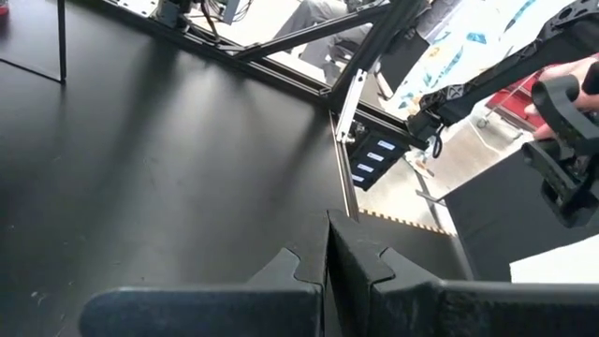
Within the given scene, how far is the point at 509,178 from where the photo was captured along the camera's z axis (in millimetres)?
2015

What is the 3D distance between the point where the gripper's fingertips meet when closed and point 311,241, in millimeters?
33

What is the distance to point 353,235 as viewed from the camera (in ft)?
0.269

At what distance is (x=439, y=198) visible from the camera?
2476mm

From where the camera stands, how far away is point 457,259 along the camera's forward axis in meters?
2.039

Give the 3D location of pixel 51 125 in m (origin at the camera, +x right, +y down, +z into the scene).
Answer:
(-0.283, -0.051, 0.339)

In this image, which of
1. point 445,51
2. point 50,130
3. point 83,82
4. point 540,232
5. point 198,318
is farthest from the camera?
point 445,51

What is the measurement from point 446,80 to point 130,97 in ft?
9.497

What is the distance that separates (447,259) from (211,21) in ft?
6.595

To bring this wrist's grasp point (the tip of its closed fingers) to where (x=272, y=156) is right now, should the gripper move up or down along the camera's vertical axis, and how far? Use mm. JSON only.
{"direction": "up", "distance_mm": 42}

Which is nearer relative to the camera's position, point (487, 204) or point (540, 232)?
point (540, 232)

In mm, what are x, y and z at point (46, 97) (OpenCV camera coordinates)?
(-305, -88, 359)

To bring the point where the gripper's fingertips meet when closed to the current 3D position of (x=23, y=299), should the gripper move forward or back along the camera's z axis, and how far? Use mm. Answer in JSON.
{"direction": "forward", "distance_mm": 123}

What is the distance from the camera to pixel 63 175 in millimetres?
309

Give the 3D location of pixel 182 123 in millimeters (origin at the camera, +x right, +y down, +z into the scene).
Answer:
(-173, -70, 438)

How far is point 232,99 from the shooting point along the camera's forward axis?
53.2 cm

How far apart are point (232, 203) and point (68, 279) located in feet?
0.587

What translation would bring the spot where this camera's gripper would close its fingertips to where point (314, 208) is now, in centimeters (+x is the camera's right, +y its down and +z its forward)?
(0.9, 3.6, 34.1)

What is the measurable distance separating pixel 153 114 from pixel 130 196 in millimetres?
144

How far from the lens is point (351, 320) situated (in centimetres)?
7.4

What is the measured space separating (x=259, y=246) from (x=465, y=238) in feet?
7.094

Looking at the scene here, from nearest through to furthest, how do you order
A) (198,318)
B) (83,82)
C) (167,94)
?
(198,318) < (83,82) < (167,94)

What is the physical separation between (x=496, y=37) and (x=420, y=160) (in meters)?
1.128

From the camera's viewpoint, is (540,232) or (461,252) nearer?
(540,232)

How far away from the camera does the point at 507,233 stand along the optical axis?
1.858m

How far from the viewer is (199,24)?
60.8 cm

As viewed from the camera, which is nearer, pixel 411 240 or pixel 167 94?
pixel 167 94
